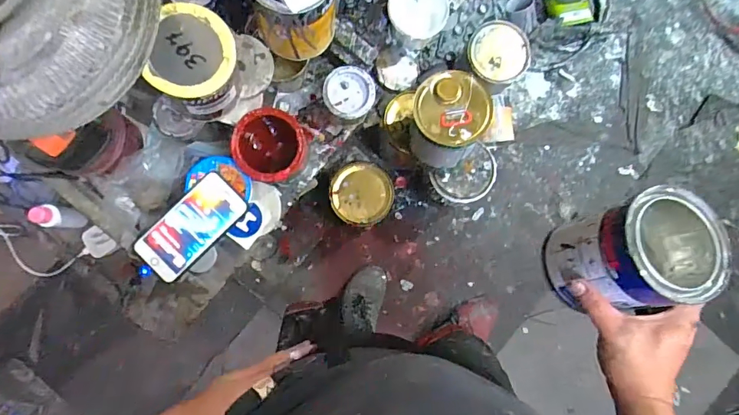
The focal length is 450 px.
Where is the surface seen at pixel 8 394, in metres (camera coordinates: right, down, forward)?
(-1.057, 0.549, 1.308)

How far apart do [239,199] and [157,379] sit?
913mm

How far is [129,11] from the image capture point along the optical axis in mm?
351

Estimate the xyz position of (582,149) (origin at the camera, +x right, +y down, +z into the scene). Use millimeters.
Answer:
(656, -178, 1377)

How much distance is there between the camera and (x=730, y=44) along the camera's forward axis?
1401 millimetres

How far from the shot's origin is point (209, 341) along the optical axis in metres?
1.271

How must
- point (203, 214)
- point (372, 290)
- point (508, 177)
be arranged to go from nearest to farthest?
point (203, 214) → point (372, 290) → point (508, 177)

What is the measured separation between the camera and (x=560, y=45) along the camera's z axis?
134.1 cm

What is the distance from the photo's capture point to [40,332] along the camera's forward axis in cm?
130.6

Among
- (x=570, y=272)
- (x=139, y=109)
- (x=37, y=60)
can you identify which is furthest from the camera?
(x=139, y=109)

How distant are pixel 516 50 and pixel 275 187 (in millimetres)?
768

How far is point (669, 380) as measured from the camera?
1.318 ft

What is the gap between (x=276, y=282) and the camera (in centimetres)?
131.8

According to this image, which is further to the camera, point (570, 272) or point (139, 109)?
point (139, 109)

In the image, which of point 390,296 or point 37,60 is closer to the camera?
point 37,60

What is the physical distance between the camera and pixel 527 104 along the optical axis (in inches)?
54.06

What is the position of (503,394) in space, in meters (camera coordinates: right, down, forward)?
(0.108, 0.151, 0.359)

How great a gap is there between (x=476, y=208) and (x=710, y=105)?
2.613 ft

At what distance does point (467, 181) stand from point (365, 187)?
0.258 meters

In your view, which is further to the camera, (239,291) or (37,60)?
(239,291)

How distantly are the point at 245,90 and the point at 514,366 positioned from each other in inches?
43.97

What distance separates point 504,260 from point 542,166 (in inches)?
12.17

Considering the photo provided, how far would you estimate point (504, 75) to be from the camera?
3.738 ft
